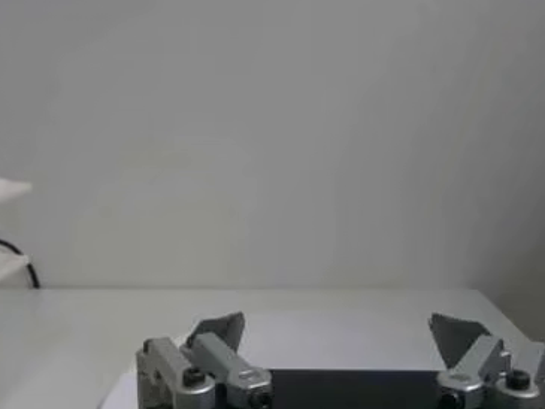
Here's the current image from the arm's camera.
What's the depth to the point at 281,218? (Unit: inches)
It's roughly 26.2 in from the lens.
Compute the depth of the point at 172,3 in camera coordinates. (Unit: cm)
Depth: 64.2 cm.
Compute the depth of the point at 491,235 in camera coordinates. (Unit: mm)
Around 651 mm.
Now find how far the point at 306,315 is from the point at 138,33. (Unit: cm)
The distance is about 42.2 cm.
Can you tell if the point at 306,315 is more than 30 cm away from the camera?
yes
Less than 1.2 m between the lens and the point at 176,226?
yes
